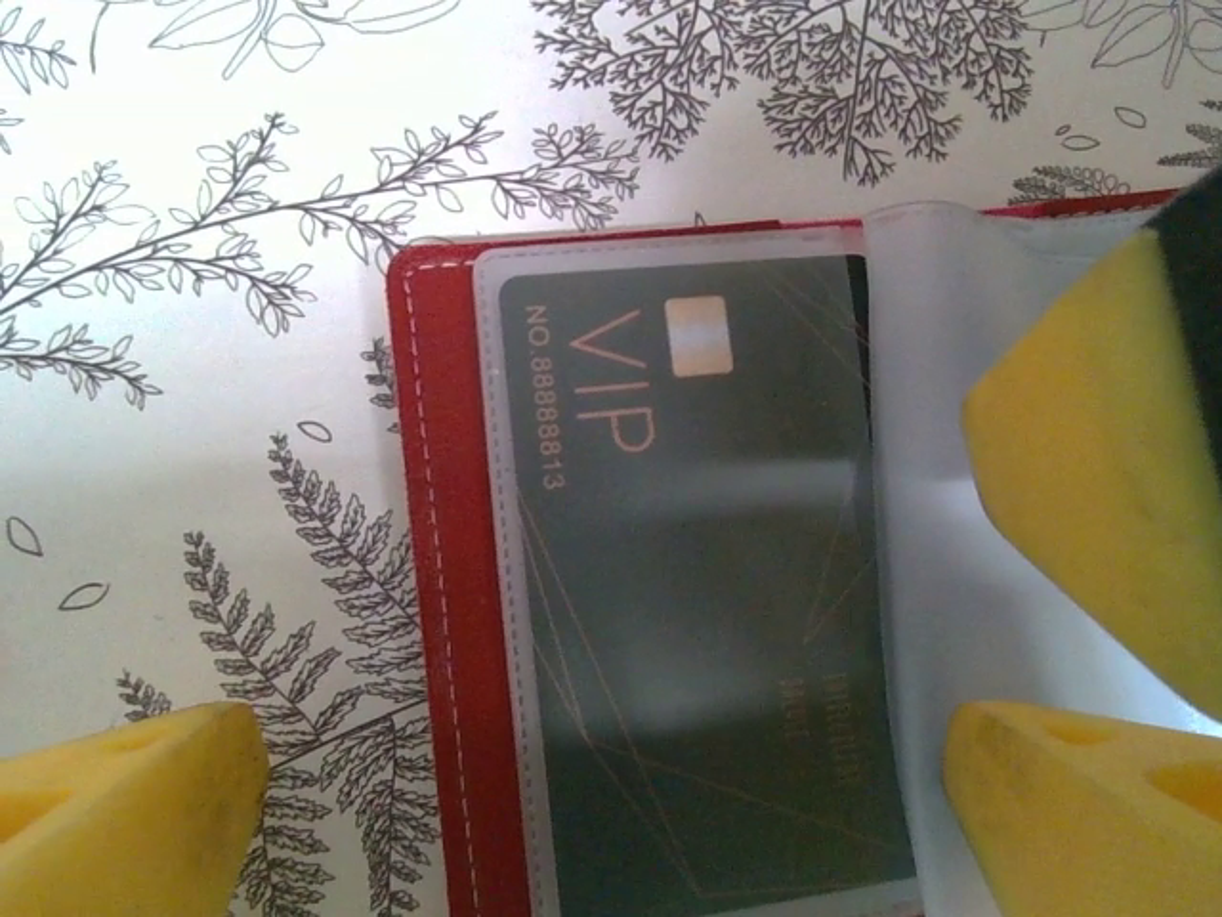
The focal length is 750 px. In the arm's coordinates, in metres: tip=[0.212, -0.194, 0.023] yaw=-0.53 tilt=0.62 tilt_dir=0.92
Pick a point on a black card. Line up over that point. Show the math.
Black card: pixel (690, 428)
Where the gripper would land: (630, 729)
Gap right in the picture: about 0.009 m
Gap up in the picture: about 0.040 m
Picture right, in the arm's axes = (cos(yaw), sin(yaw)) = (cos(-0.53), sin(-0.53)) = (0.863, -0.506)
Picture up, in the arm's axes = (-sin(yaw), cos(yaw)) = (0.506, 0.863)
Move = gap right * picture right + gap up * picture up = 0.009 * (0.863, -0.506) + 0.040 * (0.506, 0.863) = (0.028, 0.030) m
Goal = tip + move = (0.212, -0.194) + (0.028, 0.030) = (0.240, -0.164) m
Distance to move = sqrt(0.028^2 + 0.030^2) = 0.041 m
Lined up before the move (within 0.02 m)? 0.041 >= 0.02, so no
